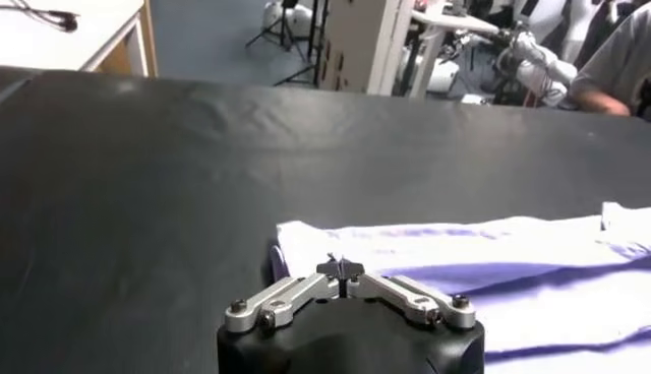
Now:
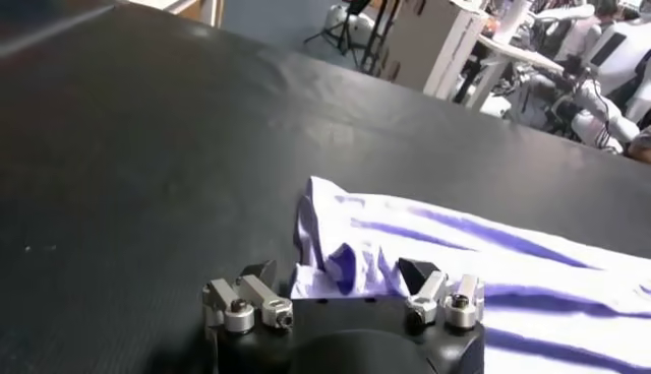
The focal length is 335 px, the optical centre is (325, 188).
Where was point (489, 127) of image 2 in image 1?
[434, 113]
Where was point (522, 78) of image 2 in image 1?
[463, 41]
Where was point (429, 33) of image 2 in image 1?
[363, 19]
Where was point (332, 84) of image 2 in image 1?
[272, 111]
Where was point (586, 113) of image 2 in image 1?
[526, 64]
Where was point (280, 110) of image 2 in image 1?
[223, 155]
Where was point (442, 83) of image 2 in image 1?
[387, 67]
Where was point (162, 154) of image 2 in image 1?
[108, 244]
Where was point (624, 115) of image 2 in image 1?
[560, 58]
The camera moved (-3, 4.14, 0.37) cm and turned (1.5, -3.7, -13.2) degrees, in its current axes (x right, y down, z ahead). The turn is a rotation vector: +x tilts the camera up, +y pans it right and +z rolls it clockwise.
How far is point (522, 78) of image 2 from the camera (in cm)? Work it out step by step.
Same point in image 1: (463, 41)
Lens distortion: small
Corrected for the turn = (463, 41) rotated by (-1.5, 3.7, 13.2) degrees = (517, 85)
Disparity in y = 85 - 78 = 7 px, too small to triangulate
Depth by eye ≈ 204.3 cm
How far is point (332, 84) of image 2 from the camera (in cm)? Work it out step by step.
Same point in image 1: (272, 111)
Lens distortion: small
Corrected for the turn = (272, 111) rotated by (-1.5, 3.7, 13.2) degrees = (312, 113)
Disparity in y = 113 - 84 = 29 px
Pixels from centre = 113 - 188 = -75 px
Depth = (focal length * move down - pixels from centre * move ahead) / disparity = (335 * 4.14 - (-75) * 0.37) / 29 = (1386.9 - (-27.75)) / 29 = 1414.65 / 29 = 48.8 cm
